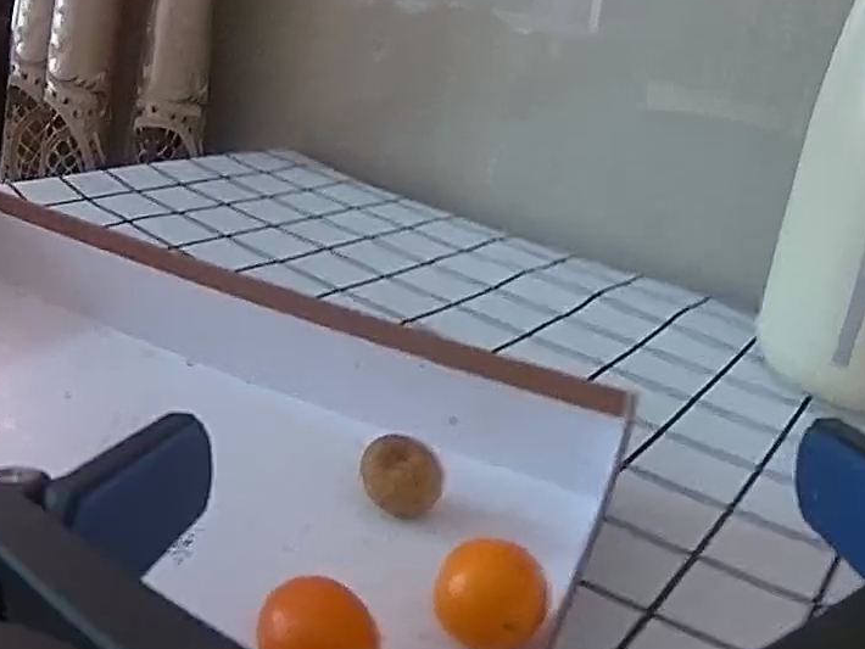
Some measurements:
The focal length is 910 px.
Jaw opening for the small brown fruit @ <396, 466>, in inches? 1.1in.
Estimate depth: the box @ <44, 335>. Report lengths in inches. 13.7in.
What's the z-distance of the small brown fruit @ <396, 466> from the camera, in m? 0.281m.
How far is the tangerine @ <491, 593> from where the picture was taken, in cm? 22.4cm.
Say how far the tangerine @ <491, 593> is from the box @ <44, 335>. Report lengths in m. 0.235m.
